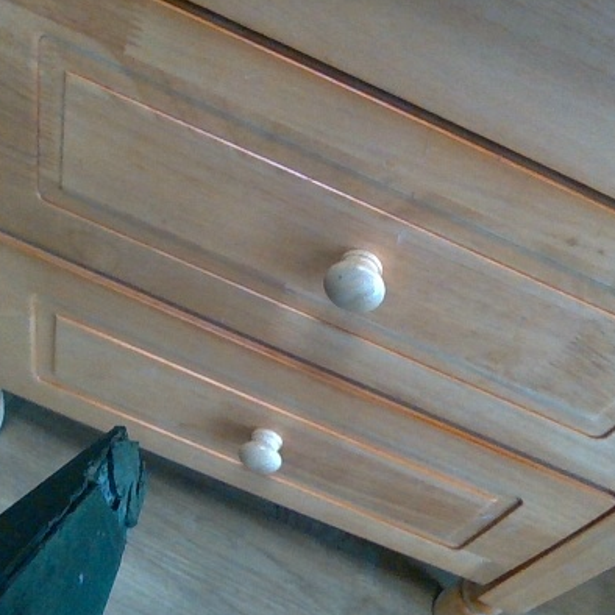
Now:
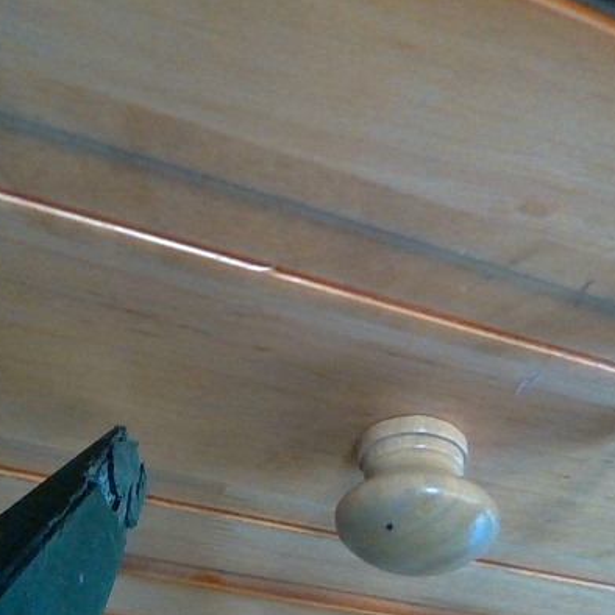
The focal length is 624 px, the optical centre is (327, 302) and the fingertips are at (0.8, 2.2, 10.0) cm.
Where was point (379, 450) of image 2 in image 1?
[345, 258]
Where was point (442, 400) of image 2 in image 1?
[370, 242]
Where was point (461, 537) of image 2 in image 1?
[366, 286]
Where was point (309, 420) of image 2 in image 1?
[321, 248]
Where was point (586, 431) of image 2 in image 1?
[428, 266]
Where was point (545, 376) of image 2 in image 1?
[407, 234]
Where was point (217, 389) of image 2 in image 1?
[287, 228]
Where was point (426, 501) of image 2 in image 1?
[354, 269]
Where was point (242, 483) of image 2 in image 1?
[293, 282]
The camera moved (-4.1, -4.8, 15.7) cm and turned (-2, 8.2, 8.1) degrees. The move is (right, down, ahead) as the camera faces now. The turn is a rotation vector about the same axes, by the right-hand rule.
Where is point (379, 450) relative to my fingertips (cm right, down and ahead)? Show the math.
Match in image 1: (345, 258)
Lens distortion: small
Corrected for the turn = (345, 258) rotated by (2, -8.2, -8.1) degrees = (248, 240)
Shift in y = 240 - 450 = -210 px
Pixels from centre = 240 - 302 = -62 px
Depth = (focal length * move down - pixels from centre * move ahead) / shift = (624 * (-4.8) - (-62) * 15.7) / (-210) = (-2995.2 - (-973.4)) / (-210) = -2021.8 / (-210) = 9.6 cm
Right of the camera = (x - centre x) * depth / focal length = (379 - 327) * 9.6 / 624 = 0.8 cm
Down from the camera = (y - centre y) * depth / focal length = (450 - 302) * 9.6 / 624 = 2.3 cm
Offset = (right, down, depth) - fingertips = (0.8, 2.3, 9.6) - (0.8, 2.2, 10.0) = (0.0, 0.1, -0.4) cm
Between the fingers? yes
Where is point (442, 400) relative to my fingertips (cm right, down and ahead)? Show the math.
Match in image 1: (370, 242)
Lens distortion: small
Corrected for the turn = (370, 242) rotated by (2, -8.2, -8.1) degrees = (270, 221)
Shift in y = 221 - 400 = -179 px
Pixels from centre = 221 - 302 = -81 px
Depth = (focal length * move down - pixels from centre * move ahead) / shift = (624 * (-4.8) - (-81) * 15.7) / (-179) = (-2995.2 - (-1271.7)) / (-179) = -1723.5 / (-179) = 9.6 cm
Right of the camera = (x - centre x) * depth / focal length = (442 - 327) * 9.6 / 624 = 1.8 cm
Down from the camera = (y - centre y) * depth / focal length = (400 - 302) * 9.6 / 624 = 1.5 cm
Offset = (right, down, depth) - fingertips = (1.8, 1.5, 9.6) - (0.8, 2.2, 10.0) = (1.0, -0.7, -0.4) cm
Between the fingers? yes
